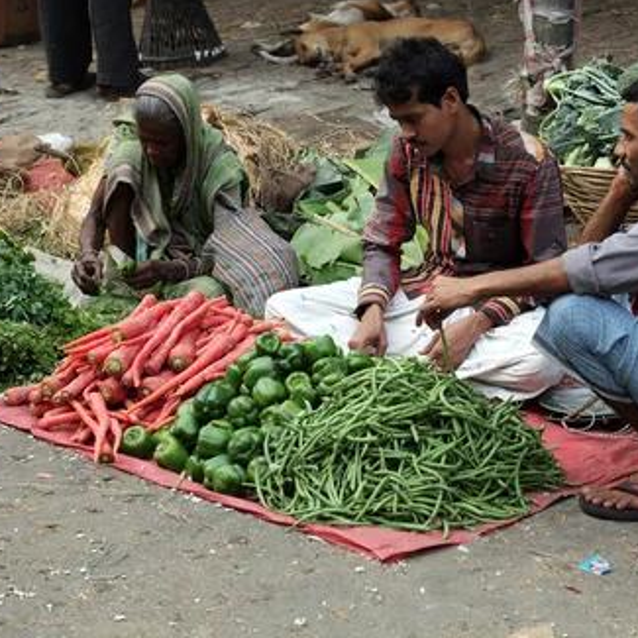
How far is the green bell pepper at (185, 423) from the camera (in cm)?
440.6
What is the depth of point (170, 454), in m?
4.36
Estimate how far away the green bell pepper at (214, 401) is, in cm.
444.9
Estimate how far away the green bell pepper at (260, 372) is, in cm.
452.0
